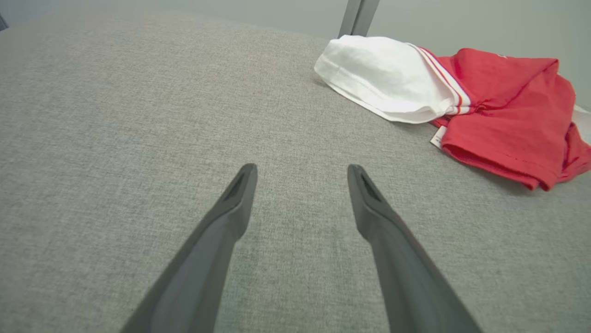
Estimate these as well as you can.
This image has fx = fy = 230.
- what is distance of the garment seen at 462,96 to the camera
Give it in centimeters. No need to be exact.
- Approximately 20 centimeters.
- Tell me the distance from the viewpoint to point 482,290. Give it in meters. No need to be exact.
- Approximately 0.13 meters.
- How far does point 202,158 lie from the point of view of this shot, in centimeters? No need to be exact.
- Approximately 15 centimeters.
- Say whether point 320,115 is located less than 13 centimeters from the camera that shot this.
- No.
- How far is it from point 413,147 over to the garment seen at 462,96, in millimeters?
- Approximately 73 millimeters.
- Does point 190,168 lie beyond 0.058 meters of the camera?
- Yes.
